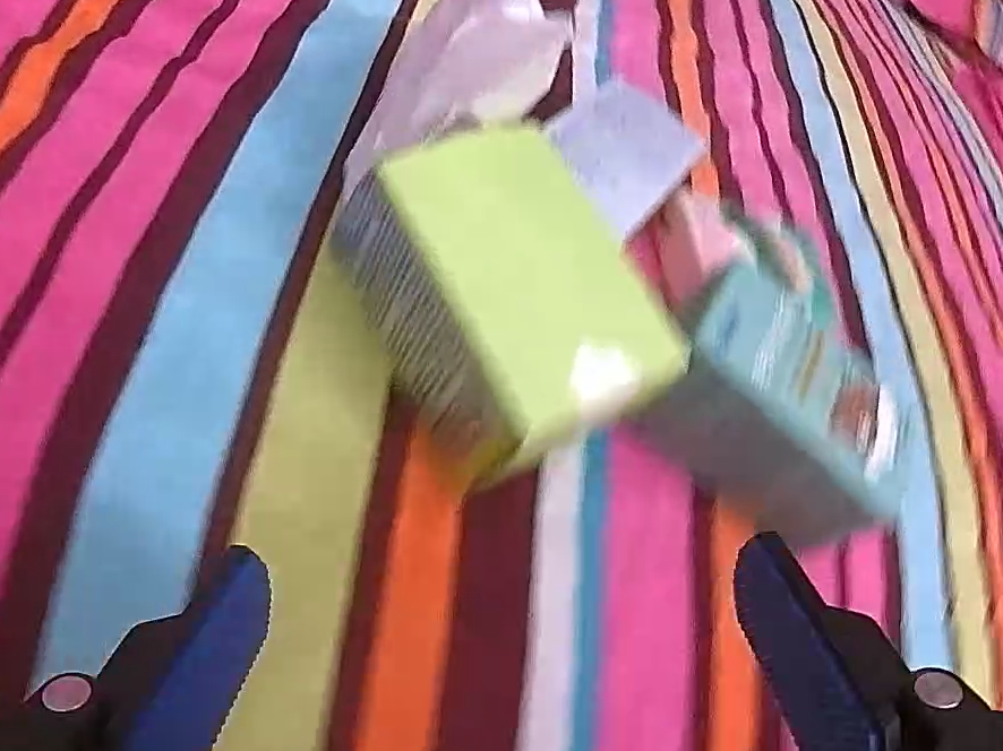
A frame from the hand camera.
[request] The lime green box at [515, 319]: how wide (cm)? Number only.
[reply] 6.6
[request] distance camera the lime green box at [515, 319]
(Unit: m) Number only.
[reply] 0.158
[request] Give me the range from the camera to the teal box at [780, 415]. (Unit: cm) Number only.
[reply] 17.7
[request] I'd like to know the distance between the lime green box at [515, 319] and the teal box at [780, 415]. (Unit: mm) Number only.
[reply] 78
